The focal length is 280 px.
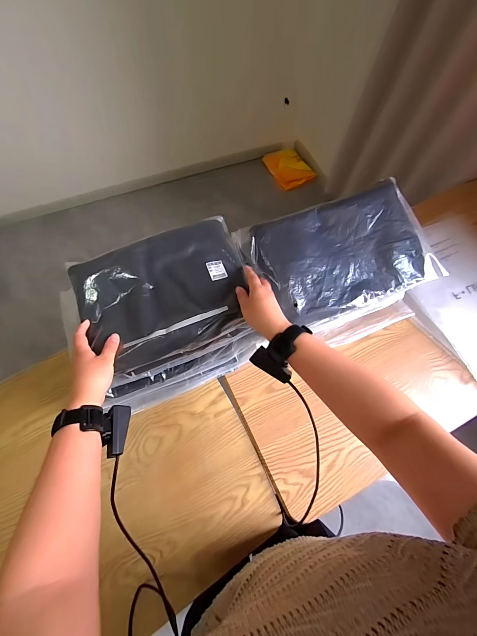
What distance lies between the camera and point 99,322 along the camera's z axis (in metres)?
0.501

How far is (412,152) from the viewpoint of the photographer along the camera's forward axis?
1167mm

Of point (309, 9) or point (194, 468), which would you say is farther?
point (309, 9)

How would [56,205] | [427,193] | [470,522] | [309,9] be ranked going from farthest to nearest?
[56,205], [309,9], [427,193], [470,522]

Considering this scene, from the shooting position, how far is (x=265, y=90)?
1.839 m

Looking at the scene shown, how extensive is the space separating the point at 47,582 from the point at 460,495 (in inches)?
14.42

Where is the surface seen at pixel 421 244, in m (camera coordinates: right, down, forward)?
(0.366, -0.148, 0.557)

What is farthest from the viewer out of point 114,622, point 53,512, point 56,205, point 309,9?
point 56,205

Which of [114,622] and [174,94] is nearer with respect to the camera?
[114,622]

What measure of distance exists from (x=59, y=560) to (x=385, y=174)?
167.8 cm

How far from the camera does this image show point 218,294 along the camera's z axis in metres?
0.499

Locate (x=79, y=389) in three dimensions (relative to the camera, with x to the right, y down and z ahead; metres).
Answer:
(-0.223, 0.101, 0.391)

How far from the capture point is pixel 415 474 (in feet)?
0.943

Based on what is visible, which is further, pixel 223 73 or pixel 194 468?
pixel 223 73

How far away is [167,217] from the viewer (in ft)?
7.260

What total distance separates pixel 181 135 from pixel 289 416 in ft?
7.076

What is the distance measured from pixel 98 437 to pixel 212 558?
39.1 cm

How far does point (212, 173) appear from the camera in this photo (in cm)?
218.3

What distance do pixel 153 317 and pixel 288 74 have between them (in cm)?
203.3

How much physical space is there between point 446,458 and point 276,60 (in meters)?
2.255

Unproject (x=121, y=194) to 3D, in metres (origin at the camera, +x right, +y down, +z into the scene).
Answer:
(-0.861, -0.910, 2.043)

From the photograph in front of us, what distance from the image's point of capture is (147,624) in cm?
51.7

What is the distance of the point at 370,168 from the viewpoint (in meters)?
1.425
